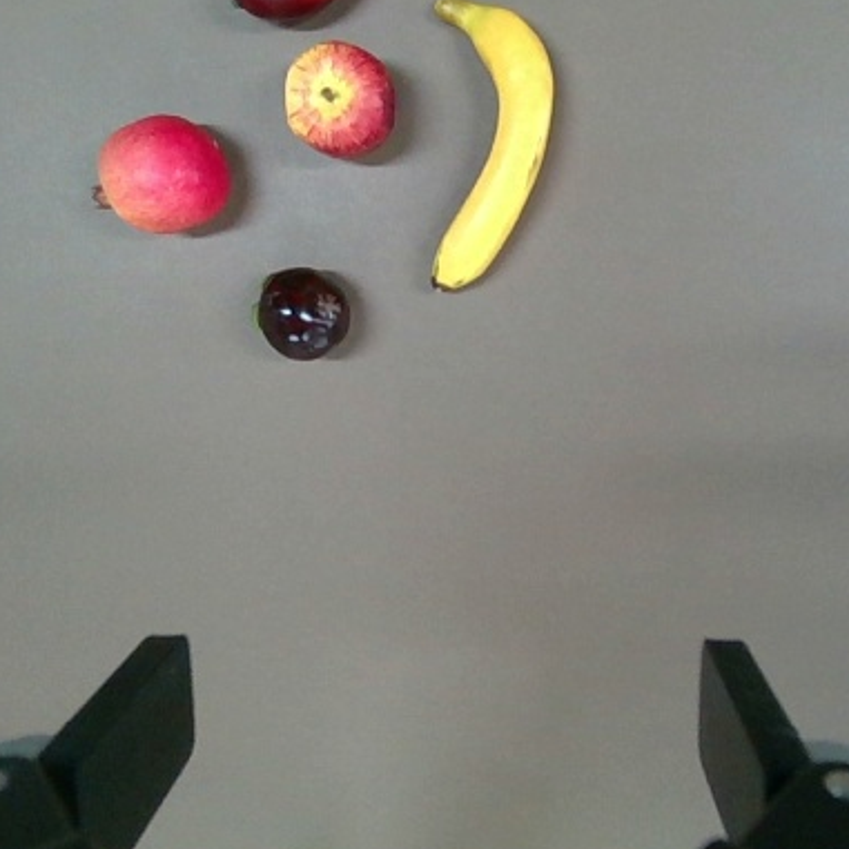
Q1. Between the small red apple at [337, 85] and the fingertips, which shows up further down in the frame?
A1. the fingertips

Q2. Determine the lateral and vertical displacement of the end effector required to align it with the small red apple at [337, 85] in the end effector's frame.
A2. left: 8.9cm, up: 19.4cm

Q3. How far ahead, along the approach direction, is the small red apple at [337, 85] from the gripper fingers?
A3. 37.6cm

